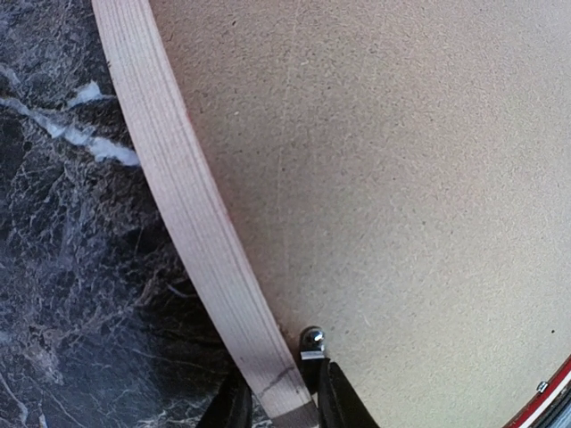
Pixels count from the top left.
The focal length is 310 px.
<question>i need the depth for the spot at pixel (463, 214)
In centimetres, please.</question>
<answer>10.1 centimetres</answer>
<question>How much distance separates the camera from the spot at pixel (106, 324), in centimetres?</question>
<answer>8.8 centimetres</answer>
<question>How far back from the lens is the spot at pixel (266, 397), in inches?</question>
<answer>2.8 inches</answer>
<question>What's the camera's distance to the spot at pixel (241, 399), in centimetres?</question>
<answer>7.3 centimetres</answer>
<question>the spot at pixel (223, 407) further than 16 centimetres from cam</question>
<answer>no</answer>
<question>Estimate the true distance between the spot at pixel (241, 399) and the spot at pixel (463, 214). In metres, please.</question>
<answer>0.099 metres</answer>
